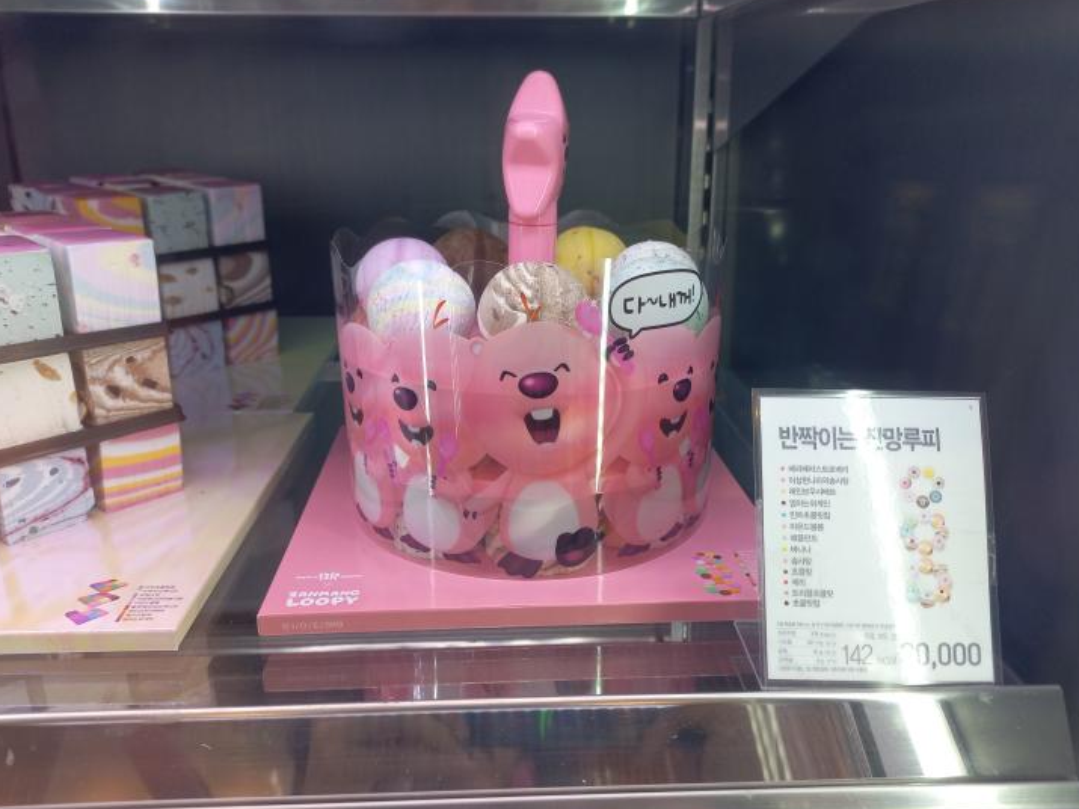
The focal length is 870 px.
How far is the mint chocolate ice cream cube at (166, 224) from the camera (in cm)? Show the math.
Endpoints: (132, 190), (208, 247)
Real size ≈ 7.3 cm
Size in pixels = √((208 - 132)² + (247 - 190)²) = 95 px
Depth = focal length × real size / size in pixels = 870 × 7.3 / 95 = 66.9 cm
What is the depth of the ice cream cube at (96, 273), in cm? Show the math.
Endpoints: (32, 239), (151, 240)
Real size ≈ 5.9 cm
Size in pixels = √((151 - 32)² + (240 - 239)²) = 119 px
Depth = focal length × real size / size in pixels = 870 × 5.9 / 119 = 43.1 cm
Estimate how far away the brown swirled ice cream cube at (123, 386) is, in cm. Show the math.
Endpoints: (78, 388), (171, 371)
Real size ≈ 4.9 cm
Size in pixels = √((171 - 78)² + (388 - 371)²) = 95 px
Depth = focal length × real size / size in pixels = 870 × 4.9 / 95 = 44.9 cm
